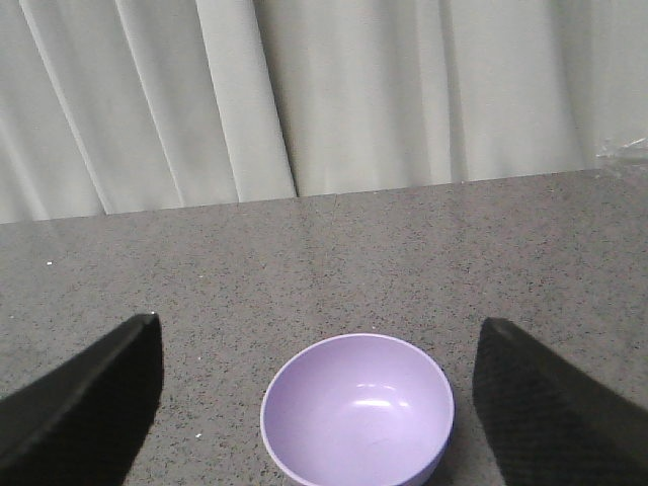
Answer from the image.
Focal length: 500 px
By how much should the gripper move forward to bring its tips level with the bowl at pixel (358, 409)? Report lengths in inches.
Approx. 8.5 inches.
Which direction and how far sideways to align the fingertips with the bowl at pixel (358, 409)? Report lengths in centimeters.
Probably 3.0 centimeters right.
